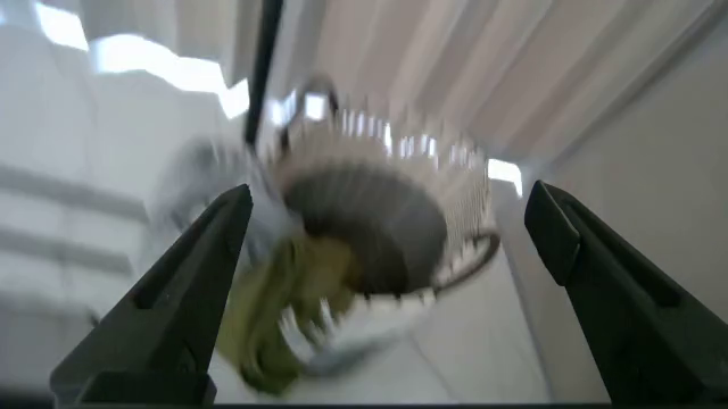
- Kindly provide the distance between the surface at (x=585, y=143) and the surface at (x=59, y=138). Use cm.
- 146 centimetres.
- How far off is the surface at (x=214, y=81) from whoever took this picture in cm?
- 121 centimetres.
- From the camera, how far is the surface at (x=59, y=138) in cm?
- 94 centimetres.
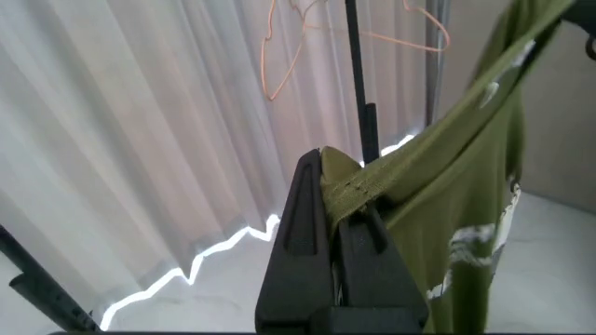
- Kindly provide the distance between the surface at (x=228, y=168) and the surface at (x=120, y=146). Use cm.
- 42 centimetres.
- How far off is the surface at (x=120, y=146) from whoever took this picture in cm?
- 106 centimetres.
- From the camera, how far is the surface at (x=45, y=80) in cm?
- 89 centimetres.
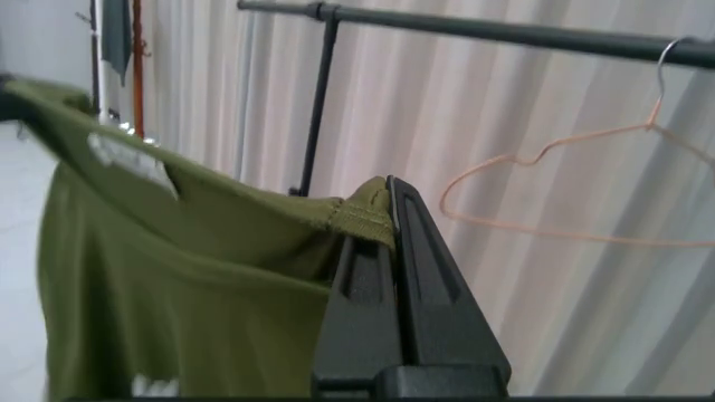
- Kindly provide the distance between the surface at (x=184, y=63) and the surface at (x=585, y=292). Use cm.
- 256 centimetres.
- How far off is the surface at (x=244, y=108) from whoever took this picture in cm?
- 201 centimetres.
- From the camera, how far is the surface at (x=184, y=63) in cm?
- 240 centimetres.
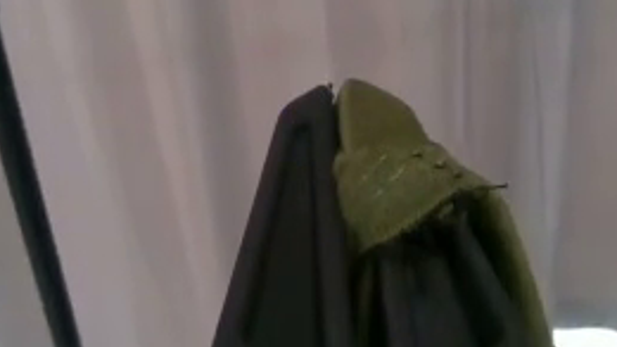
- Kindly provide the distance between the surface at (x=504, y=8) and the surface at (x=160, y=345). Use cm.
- 84 centimetres.
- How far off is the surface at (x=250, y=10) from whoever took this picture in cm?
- 116 centimetres.
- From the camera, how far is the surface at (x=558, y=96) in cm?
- 129 centimetres.
